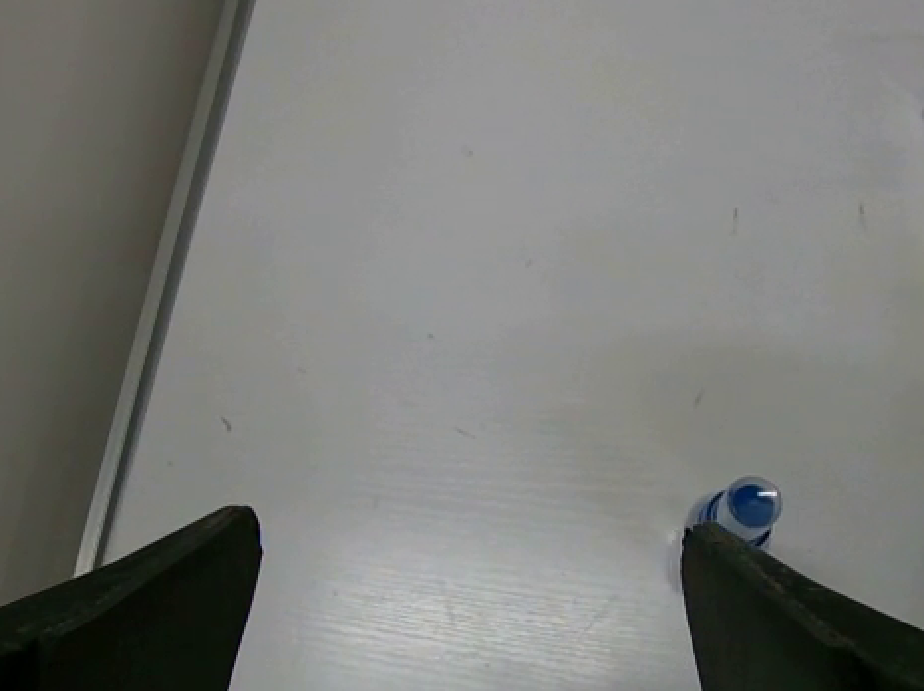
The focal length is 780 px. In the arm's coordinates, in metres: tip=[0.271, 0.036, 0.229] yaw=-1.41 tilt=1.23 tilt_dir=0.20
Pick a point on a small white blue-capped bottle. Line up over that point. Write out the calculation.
Small white blue-capped bottle: at (746, 507)
Where the gripper would land: (540, 646)
Gap right in the image ≈ 0.071 m
Gap up in the image ≈ 0.028 m
Image right, in the arm's axes = (cos(yaw), sin(yaw)) = (cos(-1.41), sin(-1.41)) = (0.160, -0.987)
Image up, in the arm's axes = (-sin(yaw), cos(yaw)) = (0.987, 0.160)
Move = gap right * image right + gap up * image up = 0.071 * (0.160, -0.987) + 0.028 * (0.987, 0.160) = (0.039, -0.066) m
Target = tip + move = (0.271, 0.036) + (0.039, -0.066) = (0.310, -0.030) m
Distance to move = sqrt(0.039^2 + (-0.066)^2) = 0.077 m
Already lined up (within 0.02 m)? 0.077 >= 0.02, so no
